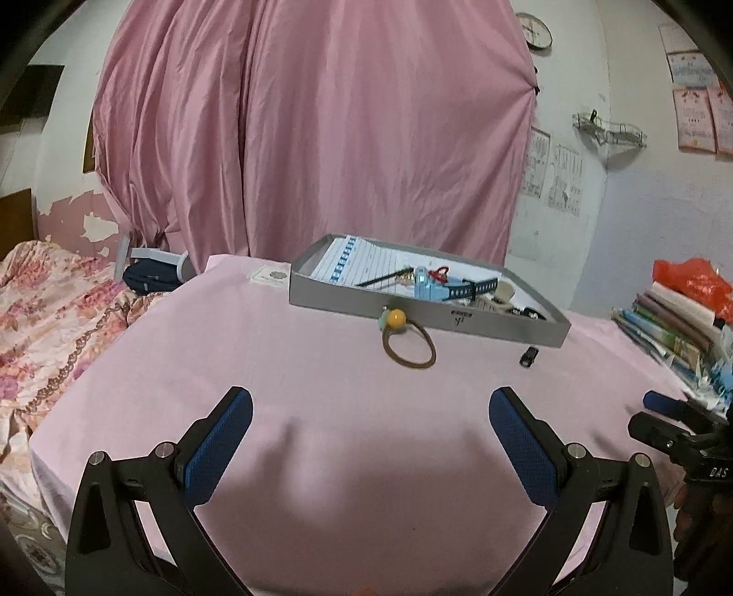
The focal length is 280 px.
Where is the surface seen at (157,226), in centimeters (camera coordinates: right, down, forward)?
(-80.7, -31.6, 82.1)

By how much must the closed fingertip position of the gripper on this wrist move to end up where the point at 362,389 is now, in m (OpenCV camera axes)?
(-0.004, 0.021, 0.062)

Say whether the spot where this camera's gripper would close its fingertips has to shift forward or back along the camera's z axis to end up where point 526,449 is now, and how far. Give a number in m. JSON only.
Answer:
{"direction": "back", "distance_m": 0.058}

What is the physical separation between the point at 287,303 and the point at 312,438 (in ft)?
0.569

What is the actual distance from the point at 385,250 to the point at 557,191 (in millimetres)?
886

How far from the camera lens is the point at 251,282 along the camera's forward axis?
324mm

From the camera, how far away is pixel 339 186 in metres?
0.837

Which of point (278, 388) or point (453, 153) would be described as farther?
point (453, 153)

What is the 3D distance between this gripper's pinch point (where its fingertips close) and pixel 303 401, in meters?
0.062

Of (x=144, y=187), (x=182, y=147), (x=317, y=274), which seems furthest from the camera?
(x=144, y=187)

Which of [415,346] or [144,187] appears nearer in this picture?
[415,346]

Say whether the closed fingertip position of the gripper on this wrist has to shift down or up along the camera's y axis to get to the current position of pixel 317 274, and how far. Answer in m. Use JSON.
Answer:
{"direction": "up", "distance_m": 0.081}

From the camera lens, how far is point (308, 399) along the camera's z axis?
0.174 m

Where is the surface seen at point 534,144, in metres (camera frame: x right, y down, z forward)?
(0.629, -0.622, 0.792)

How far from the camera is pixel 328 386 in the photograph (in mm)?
189

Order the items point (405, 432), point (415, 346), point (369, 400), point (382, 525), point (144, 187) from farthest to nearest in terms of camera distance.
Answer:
point (144, 187) → point (415, 346) → point (369, 400) → point (405, 432) → point (382, 525)

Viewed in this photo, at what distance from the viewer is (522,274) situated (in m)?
1.014

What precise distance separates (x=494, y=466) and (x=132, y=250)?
116.9 cm

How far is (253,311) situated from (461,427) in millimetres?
214

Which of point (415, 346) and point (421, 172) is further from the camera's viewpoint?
point (421, 172)

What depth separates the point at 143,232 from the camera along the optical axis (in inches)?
30.70

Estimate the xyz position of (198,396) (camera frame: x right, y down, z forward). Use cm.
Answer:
(-10.9, 5.6, 15.1)

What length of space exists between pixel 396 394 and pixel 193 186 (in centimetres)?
76.4

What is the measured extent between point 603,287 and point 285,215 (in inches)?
50.27

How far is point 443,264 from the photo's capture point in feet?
1.653

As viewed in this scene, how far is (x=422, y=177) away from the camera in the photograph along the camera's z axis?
788 millimetres

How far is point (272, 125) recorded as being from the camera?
2.212 ft
